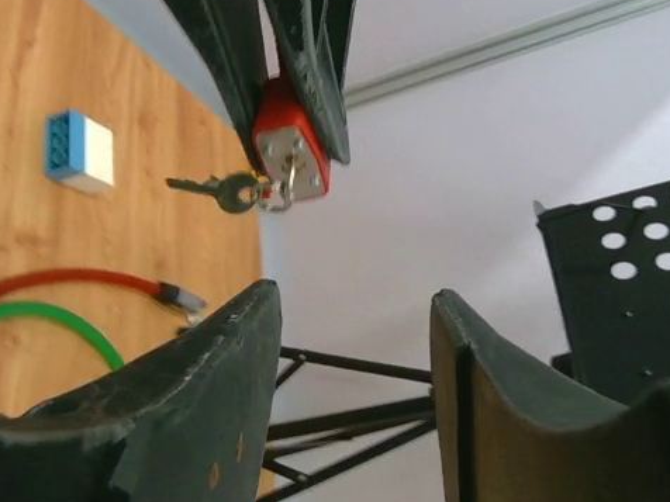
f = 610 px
For the next grasp on the key at (235, 191), shift left or shift right?
left
Teleop check — nudging the hand 8 centimetres forward, would it still be short of the key at (235, 191)? True or false?
false
